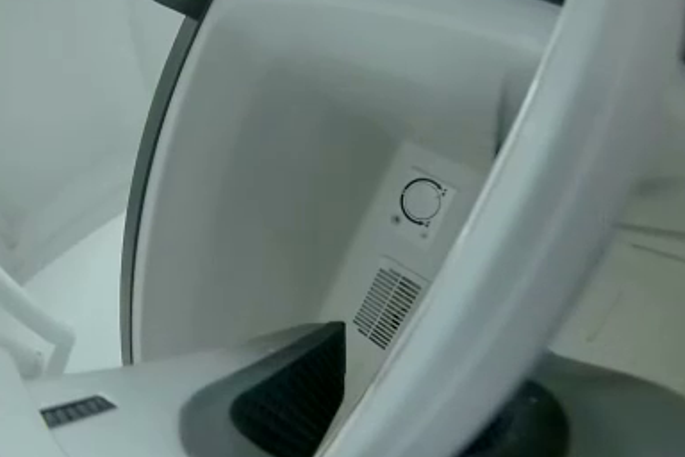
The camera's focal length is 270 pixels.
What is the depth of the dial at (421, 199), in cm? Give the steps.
Physical size ~ 4.6 cm
Edges: (410, 222), (432, 178)
Size in pixels = sqrt((432 - 410)**2 + (222 - 178)**2) = 49 px
Distance = focal length * physical size / size in pixels = 270 * 4.6 / 49 = 25.3 cm
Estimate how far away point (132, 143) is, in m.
1.59
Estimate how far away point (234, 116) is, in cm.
10.8
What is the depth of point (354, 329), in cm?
28.9
